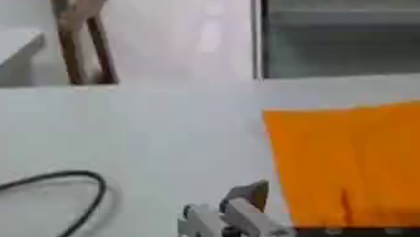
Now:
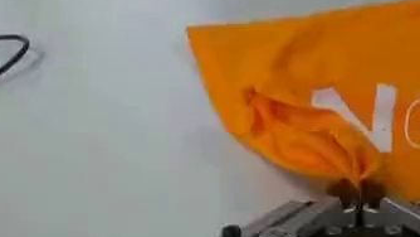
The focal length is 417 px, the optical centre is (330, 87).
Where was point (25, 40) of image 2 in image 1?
[100, 180]
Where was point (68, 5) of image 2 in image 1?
[143, 121]
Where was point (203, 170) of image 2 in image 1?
out of view
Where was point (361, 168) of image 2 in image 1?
out of view
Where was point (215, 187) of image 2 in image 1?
out of view
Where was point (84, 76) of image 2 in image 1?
out of view
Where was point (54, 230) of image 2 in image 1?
out of view
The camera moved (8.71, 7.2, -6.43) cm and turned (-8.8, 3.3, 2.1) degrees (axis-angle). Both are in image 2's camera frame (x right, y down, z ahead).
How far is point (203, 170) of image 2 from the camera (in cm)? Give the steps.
Same point in image 1: out of view, so can't triangulate
Depth by eye: about 26.8 cm
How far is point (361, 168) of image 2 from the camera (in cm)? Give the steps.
Same point in image 1: out of view, so can't triangulate
Depth by eye: about 21.2 cm
